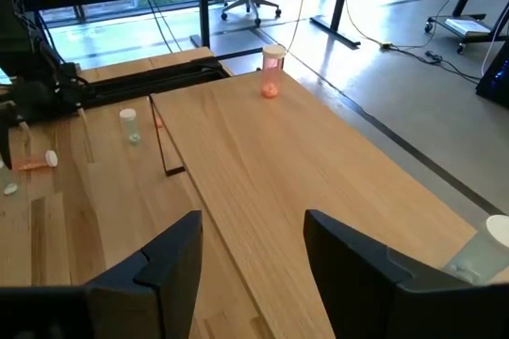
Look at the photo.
How far are you from the pink bottle at 274,51? Measure from the fingertips.
(1) 54.2 in
(2) 25.4 in
(3) 5.6 in
(4) 11.9 in
-> (4) 11.9 in
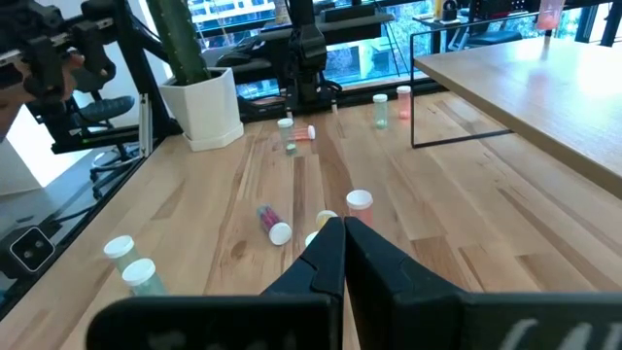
How far are you from the white cap at 120,246? Measure from the fingertips.
(1) 24.3 in
(2) 11.6 in
(3) 50.6 in
-> (2) 11.6 in
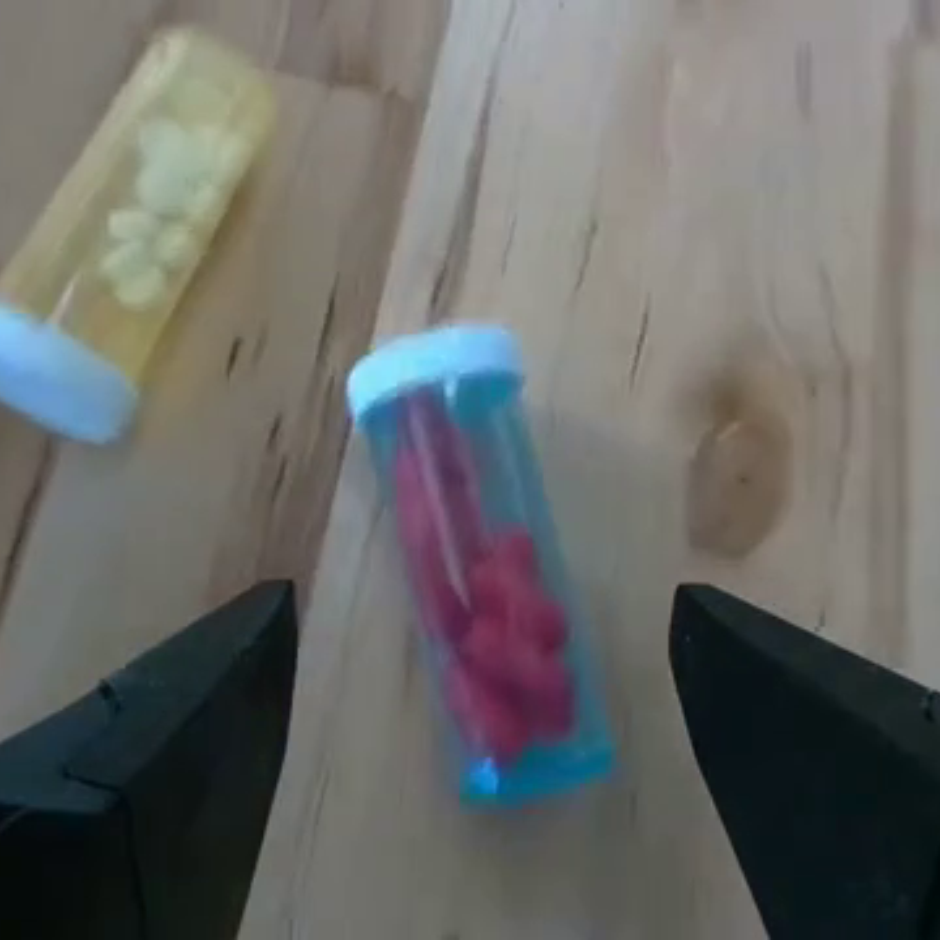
How far are you from the yellow bottle at 48,340? Measure from the fingertips.
(1) 5.9 in
(2) 1.3 in
(3) 2.8 in
(4) 0.6 in
-> (3) 2.8 in
